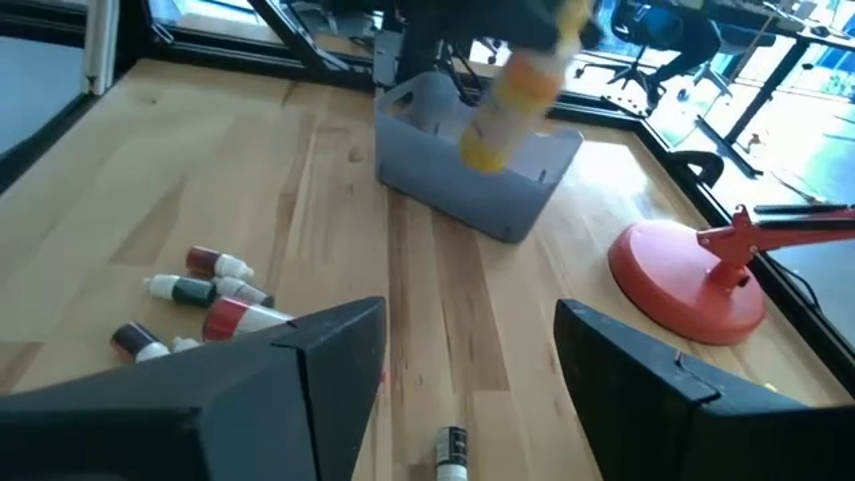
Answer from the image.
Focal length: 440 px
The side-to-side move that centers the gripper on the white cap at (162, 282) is 20.3 cm left.
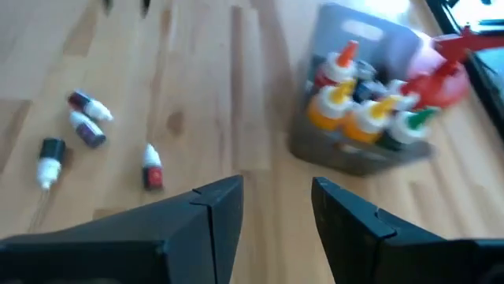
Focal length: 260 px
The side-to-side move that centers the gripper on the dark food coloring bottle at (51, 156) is 20.7 cm left.
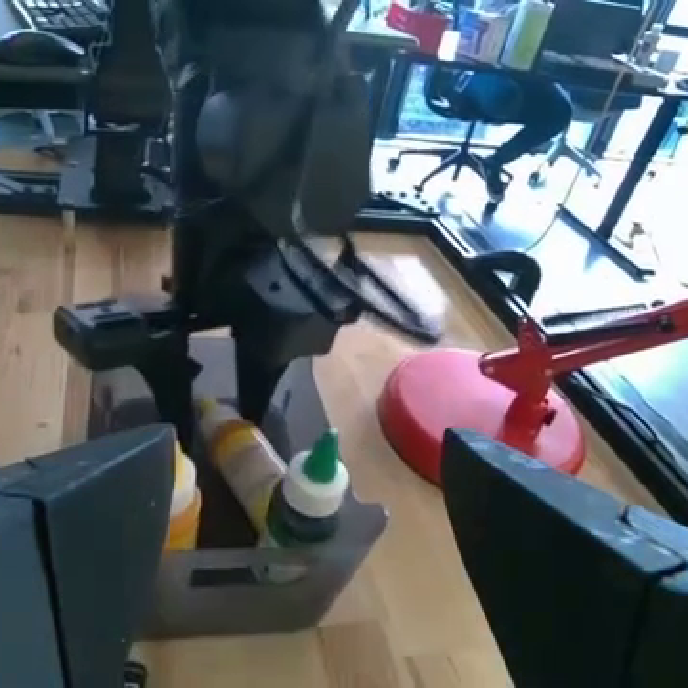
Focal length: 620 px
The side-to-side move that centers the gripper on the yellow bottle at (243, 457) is 1.8 cm left.
